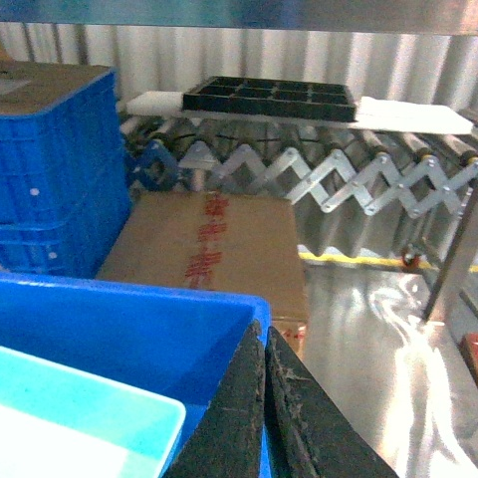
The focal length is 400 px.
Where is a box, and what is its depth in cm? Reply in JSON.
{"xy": [206, 241], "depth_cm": 83.7}
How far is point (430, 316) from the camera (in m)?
0.899
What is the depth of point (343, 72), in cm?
142.9
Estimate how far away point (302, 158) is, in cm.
99.1
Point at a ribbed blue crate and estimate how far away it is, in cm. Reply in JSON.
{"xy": [71, 246], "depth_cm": 63.7}
